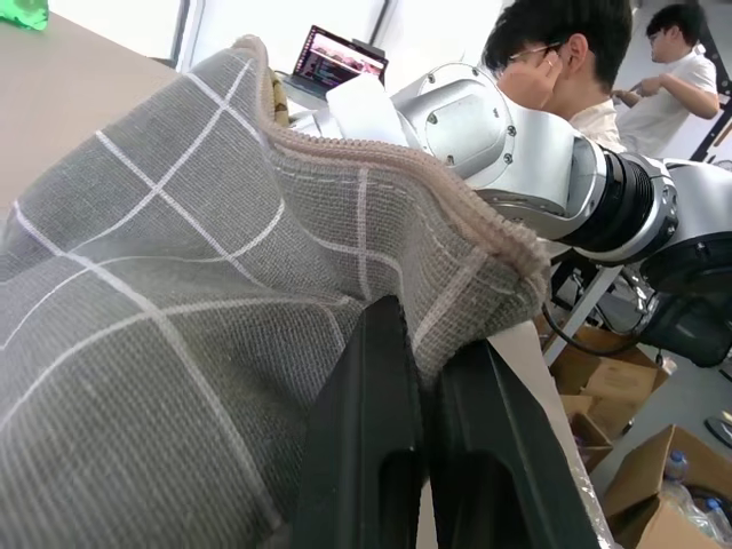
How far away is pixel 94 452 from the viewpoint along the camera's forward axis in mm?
62

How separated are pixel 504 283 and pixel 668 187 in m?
0.26

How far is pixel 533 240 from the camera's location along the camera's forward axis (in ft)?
0.20

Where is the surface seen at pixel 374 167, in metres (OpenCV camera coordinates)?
(0.001, -0.019, 0.077)

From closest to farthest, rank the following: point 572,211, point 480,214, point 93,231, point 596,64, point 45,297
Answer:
point 480,214
point 45,297
point 93,231
point 572,211
point 596,64

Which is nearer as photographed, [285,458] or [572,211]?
[285,458]

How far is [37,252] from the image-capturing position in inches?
4.63

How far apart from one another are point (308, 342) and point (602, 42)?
1025 millimetres

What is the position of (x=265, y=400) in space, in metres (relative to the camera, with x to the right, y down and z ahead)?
(-0.018, 0.022, 0.080)

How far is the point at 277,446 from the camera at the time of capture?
0.248 ft

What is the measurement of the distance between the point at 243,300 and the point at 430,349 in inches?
1.69

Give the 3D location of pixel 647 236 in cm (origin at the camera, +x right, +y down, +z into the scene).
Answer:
(16.0, -2.3, 25.6)

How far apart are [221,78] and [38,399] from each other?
0.323 ft

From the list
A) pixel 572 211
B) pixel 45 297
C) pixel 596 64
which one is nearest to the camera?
pixel 45 297

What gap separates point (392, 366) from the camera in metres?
0.06

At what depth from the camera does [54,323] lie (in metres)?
0.08

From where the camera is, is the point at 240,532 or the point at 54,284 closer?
the point at 240,532

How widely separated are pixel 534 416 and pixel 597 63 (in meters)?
1.03

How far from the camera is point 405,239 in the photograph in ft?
0.26

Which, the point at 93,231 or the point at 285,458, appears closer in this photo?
the point at 285,458

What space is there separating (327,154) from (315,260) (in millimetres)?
37

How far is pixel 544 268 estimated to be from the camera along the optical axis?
0.213 ft

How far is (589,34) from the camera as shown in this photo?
2.847ft
